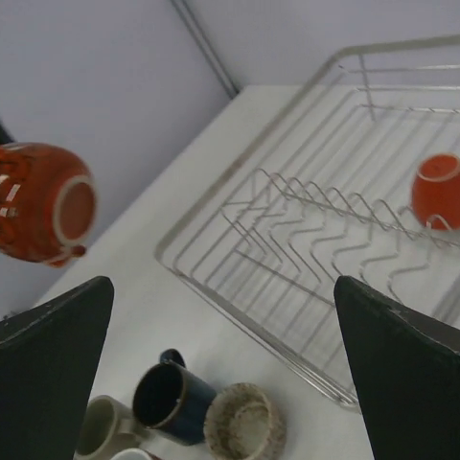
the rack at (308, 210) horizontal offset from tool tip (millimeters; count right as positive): 111
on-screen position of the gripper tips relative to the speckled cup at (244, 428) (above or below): above
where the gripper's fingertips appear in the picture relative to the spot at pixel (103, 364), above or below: above
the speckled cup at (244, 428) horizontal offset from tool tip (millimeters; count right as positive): 16
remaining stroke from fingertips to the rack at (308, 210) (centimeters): 28.4
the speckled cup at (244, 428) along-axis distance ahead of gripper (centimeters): 0.9
